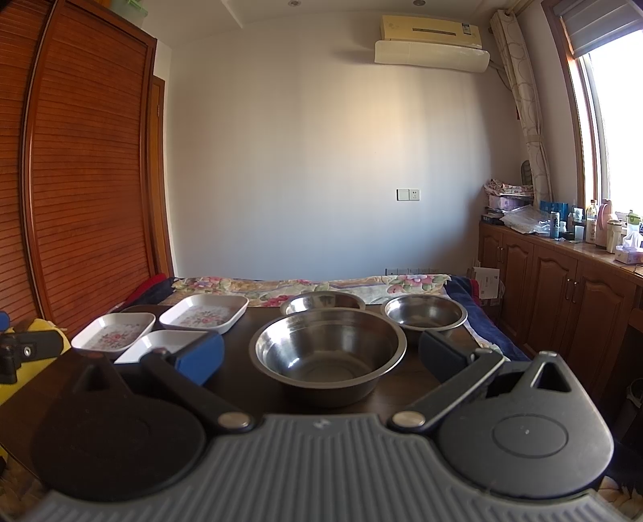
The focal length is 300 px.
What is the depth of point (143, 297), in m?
1.153
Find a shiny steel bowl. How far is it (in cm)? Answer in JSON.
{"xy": [329, 355], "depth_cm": 37.7}
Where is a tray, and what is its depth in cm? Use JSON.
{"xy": [206, 312], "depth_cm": 54.4}
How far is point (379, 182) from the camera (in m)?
2.107
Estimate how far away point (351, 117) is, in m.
2.010
